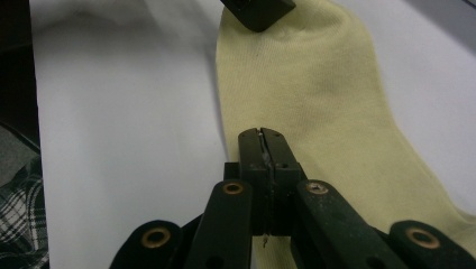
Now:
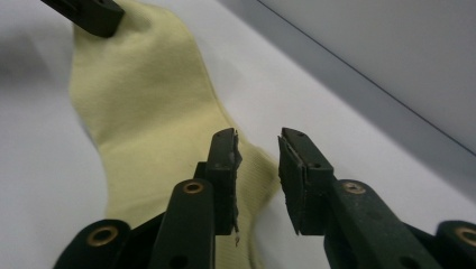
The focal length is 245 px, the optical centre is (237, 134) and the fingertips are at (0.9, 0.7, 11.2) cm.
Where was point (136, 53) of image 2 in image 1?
[309, 51]
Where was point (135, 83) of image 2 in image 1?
[298, 88]
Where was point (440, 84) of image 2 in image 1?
out of view
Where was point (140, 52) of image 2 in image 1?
[313, 51]
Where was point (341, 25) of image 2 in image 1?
out of view
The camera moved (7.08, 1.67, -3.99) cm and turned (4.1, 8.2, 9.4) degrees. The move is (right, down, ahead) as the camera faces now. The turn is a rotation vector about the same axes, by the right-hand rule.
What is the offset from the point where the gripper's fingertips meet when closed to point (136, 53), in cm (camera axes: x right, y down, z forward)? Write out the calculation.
Same point in image 1: (309, 51)
Lens distortion: small
Without the rotation = (309, 51) rotated by (-4.1, -8.2, -9.4) degrees = (259, 65)
Disparity in x = 259 - 136 = 123 px
Pixels from centre = 259 - 237 = 22 px
Depth = (focal length · move right - pixels from centre · move ahead) / disparity = (245 · 7.08 - 22 · (-3.99)) / 123 = (1734.6 - (-87.78)) / 123 = 1822.38 / 123 = 14.8 cm
Right of the camera = (x - centre x) · depth / focal length = (136 - 237) · 14.8 / 245 = -6.1 cm
Down from the camera = (y - centre y) · depth / focal length = (53 - 134) · 14.8 / 245 = -4.9 cm
From the fingertips = (right, down, depth) - fingertips = (-6.1, -4.9, 14.8) - (0.9, 0.7, 11.2) = (-7.0, -5.6, 3.6) cm
Between the fingers? no
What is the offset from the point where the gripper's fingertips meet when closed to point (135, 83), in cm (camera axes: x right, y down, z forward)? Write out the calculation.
Same point in image 1: (298, 88)
Lens distortion: small
Without the rotation = (298, 88) rotated by (-4.1, -8.2, -9.4) degrees = (255, 101)
Disparity in x = 255 - 135 = 120 px
Pixels from centre = 255 - 237 = 18 px
Depth = (focal length · move right - pixels from centre · move ahead) / disparity = (245 · 7.08 - 18 · (-3.99)) / 120 = (1734.6 - (-71.82)) / 120 = 1806.42 / 120 = 15.1 cm
Right of the camera = (x - centre x) · depth / focal length = (135 - 237) · 15.1 / 245 = -6.3 cm
Down from the camera = (y - centre y) · depth / focal length = (83 - 134) · 15.1 / 245 = -3.1 cm
From the fingertips = (right, down, depth) - fingertips = (-6.3, -3.1, 15.1) - (0.9, 0.7, 11.2) = (-7.2, -3.8, 3.9) cm
Between the fingers? no
